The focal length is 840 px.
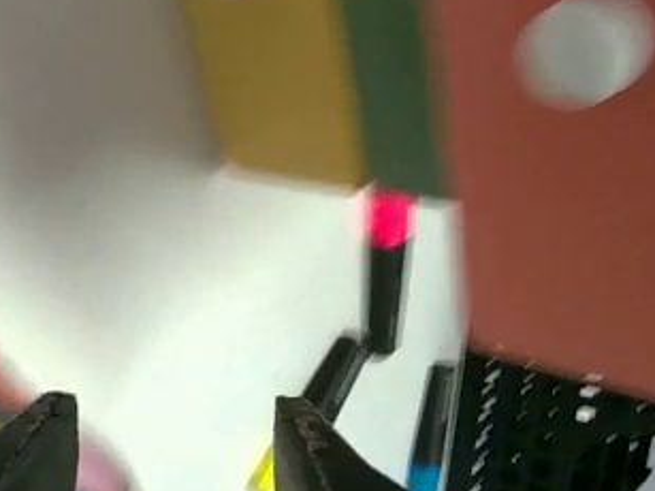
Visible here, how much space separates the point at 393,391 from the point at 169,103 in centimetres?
28.4

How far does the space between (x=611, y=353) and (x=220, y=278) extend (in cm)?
20.7

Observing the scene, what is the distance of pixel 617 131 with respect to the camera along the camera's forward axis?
0.187 m

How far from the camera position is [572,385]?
59.5cm

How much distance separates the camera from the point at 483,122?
20.4cm

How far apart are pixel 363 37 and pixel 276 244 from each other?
147mm

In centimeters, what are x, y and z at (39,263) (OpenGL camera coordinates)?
(-10.6, -0.6, -29.8)

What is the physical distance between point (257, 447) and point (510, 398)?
25.2 centimetres

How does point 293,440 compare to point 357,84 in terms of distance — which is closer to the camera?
point 293,440

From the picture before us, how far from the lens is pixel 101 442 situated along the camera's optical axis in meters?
0.338

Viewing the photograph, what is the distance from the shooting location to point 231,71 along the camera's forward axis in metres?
0.338

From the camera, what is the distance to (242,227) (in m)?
0.395

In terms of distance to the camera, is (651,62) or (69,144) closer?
(651,62)

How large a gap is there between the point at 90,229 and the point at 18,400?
83 millimetres

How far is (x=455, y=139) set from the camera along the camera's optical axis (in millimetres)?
212

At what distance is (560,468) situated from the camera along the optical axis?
0.608 metres

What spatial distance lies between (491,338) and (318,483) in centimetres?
14.7

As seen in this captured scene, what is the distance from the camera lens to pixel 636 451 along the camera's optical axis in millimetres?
810

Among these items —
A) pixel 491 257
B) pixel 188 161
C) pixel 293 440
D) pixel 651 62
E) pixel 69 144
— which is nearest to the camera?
pixel 293 440

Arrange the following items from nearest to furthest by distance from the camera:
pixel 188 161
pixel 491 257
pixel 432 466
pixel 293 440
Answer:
pixel 293 440 < pixel 491 257 < pixel 188 161 < pixel 432 466

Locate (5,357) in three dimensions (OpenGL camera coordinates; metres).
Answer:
(-0.117, -0.040, -0.290)

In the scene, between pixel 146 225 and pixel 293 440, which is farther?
pixel 146 225

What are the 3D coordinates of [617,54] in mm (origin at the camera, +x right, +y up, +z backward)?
(54, 36, -171)
